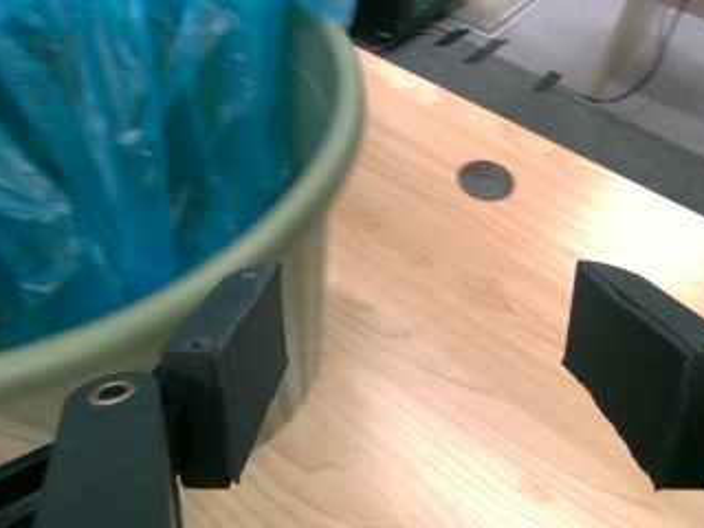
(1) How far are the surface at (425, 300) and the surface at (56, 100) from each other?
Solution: Around 24.4 cm.
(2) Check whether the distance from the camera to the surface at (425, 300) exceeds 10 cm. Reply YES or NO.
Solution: YES.
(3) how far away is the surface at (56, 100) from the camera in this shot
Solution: Around 19.4 cm.
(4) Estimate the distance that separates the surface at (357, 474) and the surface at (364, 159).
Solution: Around 26.2 cm.
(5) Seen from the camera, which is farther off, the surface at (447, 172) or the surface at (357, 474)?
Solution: The surface at (447, 172).
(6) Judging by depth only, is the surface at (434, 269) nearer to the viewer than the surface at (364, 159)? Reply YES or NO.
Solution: YES.
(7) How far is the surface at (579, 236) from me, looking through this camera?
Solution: Around 37.6 cm.
